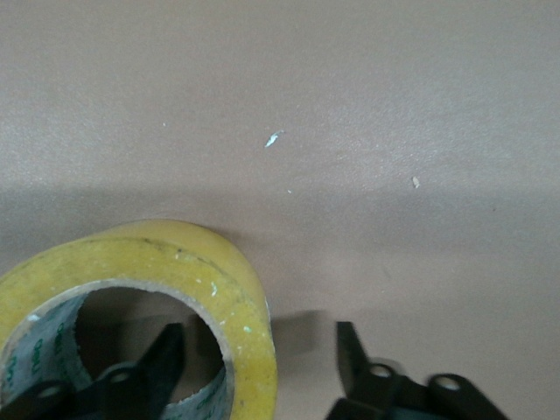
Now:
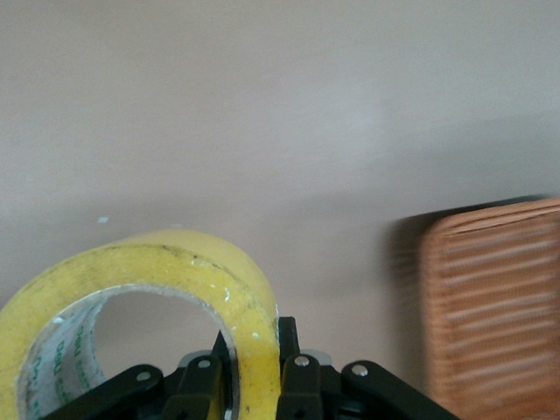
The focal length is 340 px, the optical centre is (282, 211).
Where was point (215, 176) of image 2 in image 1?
[517, 94]
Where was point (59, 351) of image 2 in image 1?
moved
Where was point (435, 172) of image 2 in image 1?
out of view
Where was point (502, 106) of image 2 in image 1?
out of view
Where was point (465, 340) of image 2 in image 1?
out of view
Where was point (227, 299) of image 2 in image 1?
moved
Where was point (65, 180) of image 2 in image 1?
[220, 42]
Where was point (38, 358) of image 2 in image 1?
moved
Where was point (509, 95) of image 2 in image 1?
out of view
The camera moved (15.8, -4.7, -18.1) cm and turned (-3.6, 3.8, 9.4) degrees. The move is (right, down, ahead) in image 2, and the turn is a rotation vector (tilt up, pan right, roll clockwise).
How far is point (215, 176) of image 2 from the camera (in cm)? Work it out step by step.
Match in image 1: (517, 94)
Lens distortion: small
Without the rotation = (517, 94) rotated by (3.6, -3.8, -9.4) degrees = (468, 40)
Shift in x = 468 − 215 = 253 px
Pixels from centre = 468 − 282 = 186 px
Depth = (focal length × move right − pixels from centre × move ahead) / shift = (340 × 15.8 − 186 × (-18.1)) / 253 = (5372 − (-3366.6)) / 253 = 8738.6 / 253 = 34.5 cm
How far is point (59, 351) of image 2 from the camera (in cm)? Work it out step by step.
Match in image 1: it moved, so can't triangulate
Depth by eye ≈ 13.2 cm
